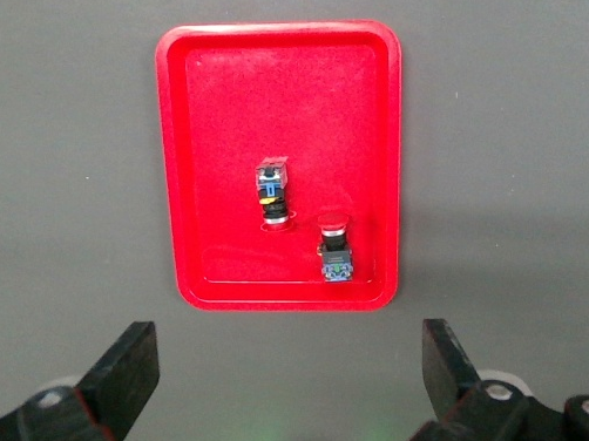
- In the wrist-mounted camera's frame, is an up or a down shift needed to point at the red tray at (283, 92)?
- up
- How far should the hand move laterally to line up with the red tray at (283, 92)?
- left by 0.033 m
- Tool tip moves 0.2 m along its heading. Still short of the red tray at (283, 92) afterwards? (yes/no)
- yes
